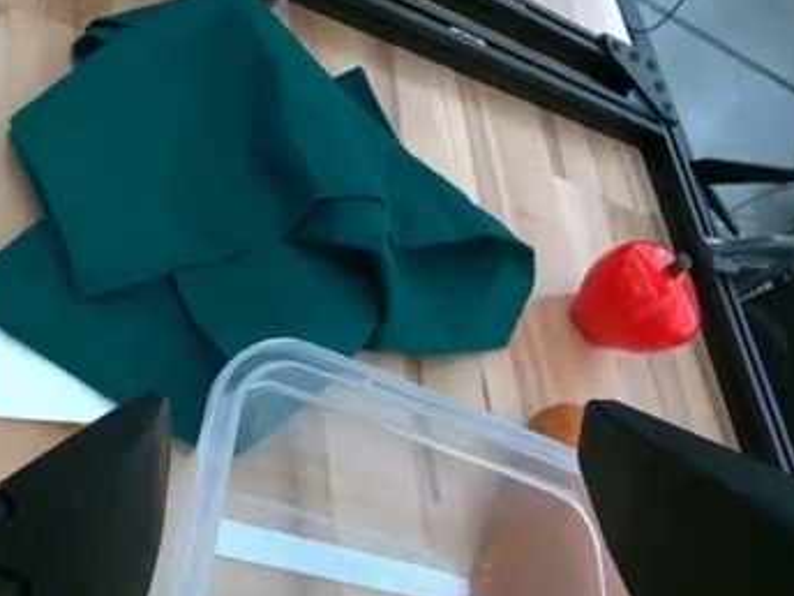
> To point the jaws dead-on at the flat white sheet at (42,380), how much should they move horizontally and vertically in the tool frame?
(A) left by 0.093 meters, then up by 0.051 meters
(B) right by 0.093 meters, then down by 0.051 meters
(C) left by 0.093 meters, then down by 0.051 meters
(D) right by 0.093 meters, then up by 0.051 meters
(C) left by 0.093 meters, then down by 0.051 meters
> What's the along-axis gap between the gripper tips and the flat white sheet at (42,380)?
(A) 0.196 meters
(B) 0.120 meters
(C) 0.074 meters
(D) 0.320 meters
(B) 0.120 meters
